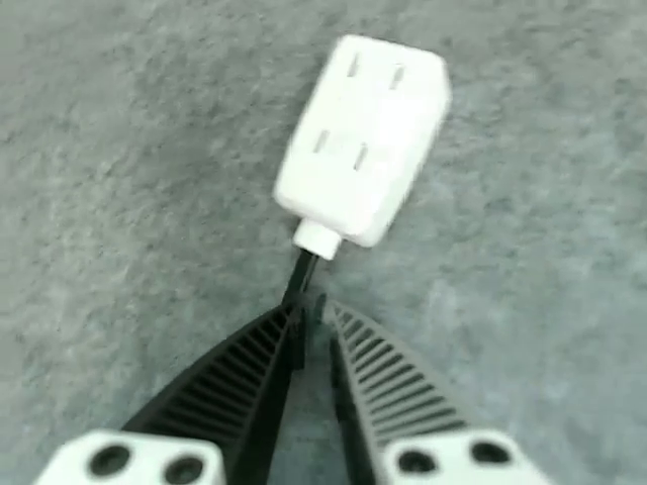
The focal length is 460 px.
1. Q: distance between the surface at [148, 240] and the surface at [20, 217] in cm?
4.0 cm
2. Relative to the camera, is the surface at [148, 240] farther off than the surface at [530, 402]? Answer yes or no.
Yes
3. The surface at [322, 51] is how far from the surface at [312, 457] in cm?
8.5 cm
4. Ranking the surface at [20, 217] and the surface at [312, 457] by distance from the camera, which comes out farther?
The surface at [20, 217]
